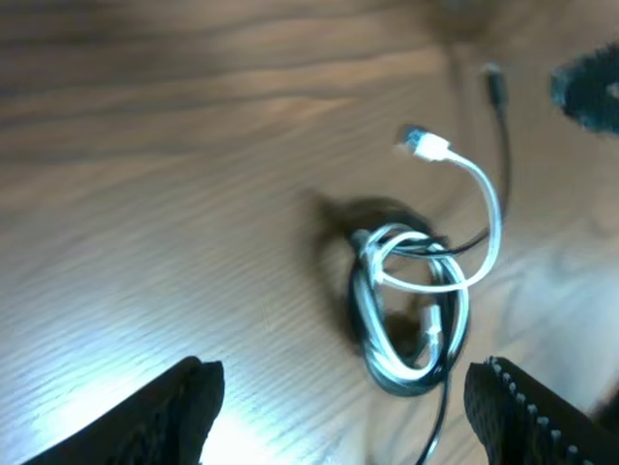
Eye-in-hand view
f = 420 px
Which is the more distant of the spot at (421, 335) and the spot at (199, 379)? Of the spot at (421, 335) and the spot at (199, 379), the more distant from the viewpoint is the spot at (421, 335).
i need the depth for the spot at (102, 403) The distance between the lens and the spot at (102, 403) is 7.5 inches.
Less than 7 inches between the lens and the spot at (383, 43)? No.
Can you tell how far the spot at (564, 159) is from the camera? The spot at (564, 159) has a depth from the camera of 14.6 inches.
